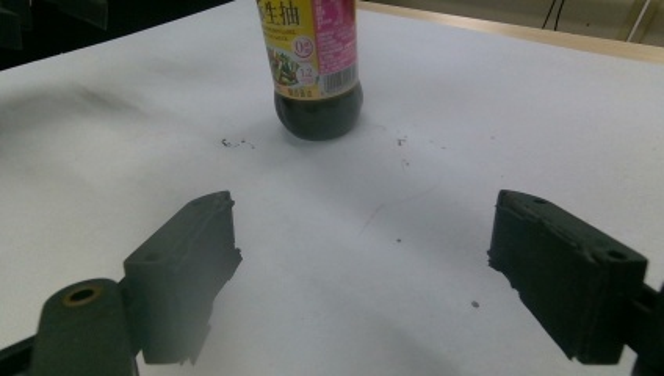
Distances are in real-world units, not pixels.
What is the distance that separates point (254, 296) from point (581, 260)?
13.1 cm

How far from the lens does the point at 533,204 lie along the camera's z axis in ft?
0.277

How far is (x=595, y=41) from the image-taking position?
380mm

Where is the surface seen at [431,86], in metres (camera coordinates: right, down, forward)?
(0.086, -0.087, 0.293)

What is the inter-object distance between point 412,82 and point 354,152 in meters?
0.113

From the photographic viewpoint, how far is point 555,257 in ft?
0.242

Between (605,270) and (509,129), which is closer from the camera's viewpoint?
(605,270)

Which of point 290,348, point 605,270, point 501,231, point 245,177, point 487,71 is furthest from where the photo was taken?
point 487,71

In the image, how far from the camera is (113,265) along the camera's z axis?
0.590 ft

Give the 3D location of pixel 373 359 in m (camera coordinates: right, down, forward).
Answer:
(0.017, 0.068, 0.134)

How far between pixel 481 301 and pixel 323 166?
4.84 inches

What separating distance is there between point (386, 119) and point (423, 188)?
0.080 metres

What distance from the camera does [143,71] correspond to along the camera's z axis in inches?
14.99

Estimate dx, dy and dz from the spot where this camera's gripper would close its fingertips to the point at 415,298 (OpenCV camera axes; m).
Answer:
(0.029, 0.043, 0.038)

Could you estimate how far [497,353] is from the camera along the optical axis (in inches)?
5.15

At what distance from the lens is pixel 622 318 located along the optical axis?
6.5cm

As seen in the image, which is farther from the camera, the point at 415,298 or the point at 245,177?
the point at 245,177

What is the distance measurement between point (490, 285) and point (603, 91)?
216 millimetres

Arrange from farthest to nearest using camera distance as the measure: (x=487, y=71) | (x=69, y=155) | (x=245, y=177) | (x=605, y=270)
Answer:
(x=487, y=71) → (x=69, y=155) → (x=245, y=177) → (x=605, y=270)

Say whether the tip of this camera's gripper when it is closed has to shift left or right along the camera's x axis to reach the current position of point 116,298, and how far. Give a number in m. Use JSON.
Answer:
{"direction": "left", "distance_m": 0.047}

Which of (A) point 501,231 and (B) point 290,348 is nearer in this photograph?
(A) point 501,231

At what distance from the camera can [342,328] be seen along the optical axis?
14.4 centimetres

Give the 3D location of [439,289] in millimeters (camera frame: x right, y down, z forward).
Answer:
(49, 46, 153)

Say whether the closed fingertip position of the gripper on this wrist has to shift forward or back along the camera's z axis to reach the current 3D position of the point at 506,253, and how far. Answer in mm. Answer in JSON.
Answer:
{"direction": "back", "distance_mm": 22}

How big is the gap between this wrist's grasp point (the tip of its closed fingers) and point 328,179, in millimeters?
104

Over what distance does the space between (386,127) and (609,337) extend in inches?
7.94

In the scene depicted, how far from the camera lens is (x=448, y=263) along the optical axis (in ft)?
0.532
